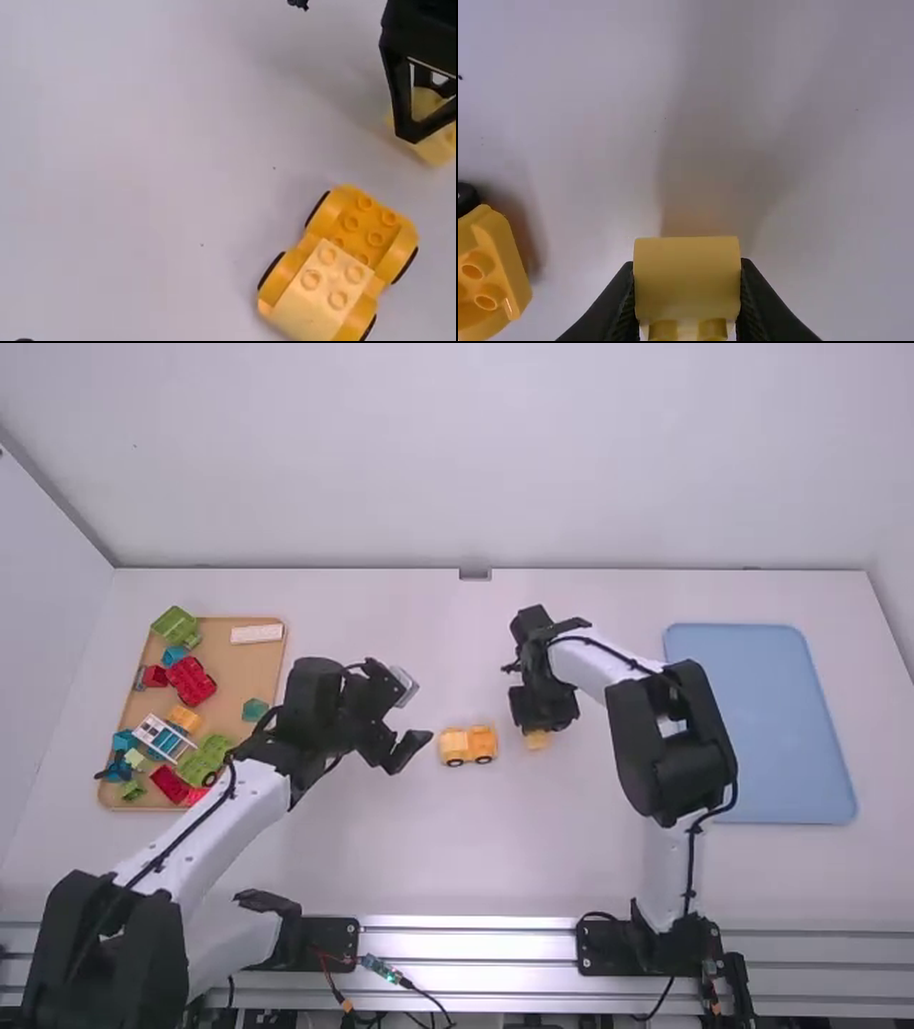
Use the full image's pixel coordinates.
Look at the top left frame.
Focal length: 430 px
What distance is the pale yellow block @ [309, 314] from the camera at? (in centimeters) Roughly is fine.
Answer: About 20 centimeters.
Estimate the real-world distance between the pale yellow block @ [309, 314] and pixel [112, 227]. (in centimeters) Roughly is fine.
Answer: About 13 centimeters.
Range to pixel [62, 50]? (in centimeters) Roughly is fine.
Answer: About 34 centimeters.
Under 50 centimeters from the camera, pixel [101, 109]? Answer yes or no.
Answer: Yes.
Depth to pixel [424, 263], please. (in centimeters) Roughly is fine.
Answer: About 25 centimeters.
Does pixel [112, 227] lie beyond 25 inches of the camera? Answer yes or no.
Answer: No.
